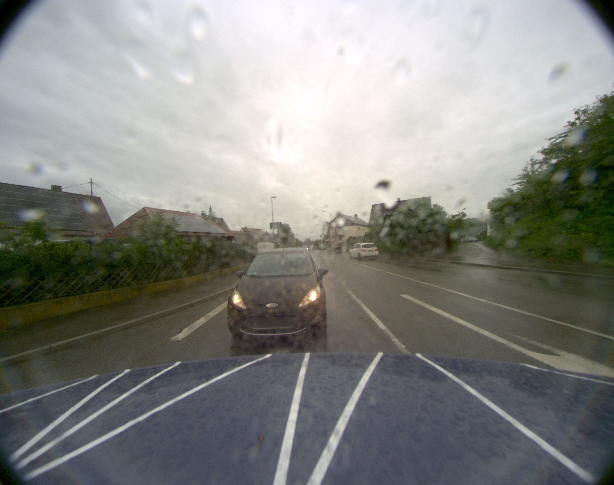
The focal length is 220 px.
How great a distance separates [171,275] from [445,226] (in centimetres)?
2154

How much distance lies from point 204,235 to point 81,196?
62.0ft

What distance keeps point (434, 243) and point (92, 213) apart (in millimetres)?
36117

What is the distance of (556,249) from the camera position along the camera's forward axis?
11.4 metres

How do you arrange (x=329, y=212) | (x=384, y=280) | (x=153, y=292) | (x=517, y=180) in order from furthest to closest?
(x=329, y=212), (x=517, y=180), (x=384, y=280), (x=153, y=292)

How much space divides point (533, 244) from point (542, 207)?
21.9 ft

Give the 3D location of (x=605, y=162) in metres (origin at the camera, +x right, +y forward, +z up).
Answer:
(14.05, 10.18, 3.89)

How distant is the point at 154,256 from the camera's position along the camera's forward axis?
7.27 meters

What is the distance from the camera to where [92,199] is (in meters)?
24.7

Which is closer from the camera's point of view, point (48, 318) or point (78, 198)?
point (48, 318)

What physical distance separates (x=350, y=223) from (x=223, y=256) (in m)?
59.9

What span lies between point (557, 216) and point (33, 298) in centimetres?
2479

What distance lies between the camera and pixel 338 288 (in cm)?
781

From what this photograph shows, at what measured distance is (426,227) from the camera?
20.6m

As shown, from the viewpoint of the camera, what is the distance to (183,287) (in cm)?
796

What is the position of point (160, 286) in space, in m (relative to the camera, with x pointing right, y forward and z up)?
(-4.93, 7.20, -1.40)

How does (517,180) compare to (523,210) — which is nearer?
(517,180)

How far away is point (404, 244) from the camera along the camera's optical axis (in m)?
22.4

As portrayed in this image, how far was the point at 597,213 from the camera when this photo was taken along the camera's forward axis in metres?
10.5

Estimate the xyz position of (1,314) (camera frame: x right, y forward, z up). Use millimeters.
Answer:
(-6471, 4545, -1472)

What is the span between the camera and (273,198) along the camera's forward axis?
2839cm

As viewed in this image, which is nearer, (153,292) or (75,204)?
(153,292)

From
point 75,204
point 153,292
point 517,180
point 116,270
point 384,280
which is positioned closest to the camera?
point 116,270
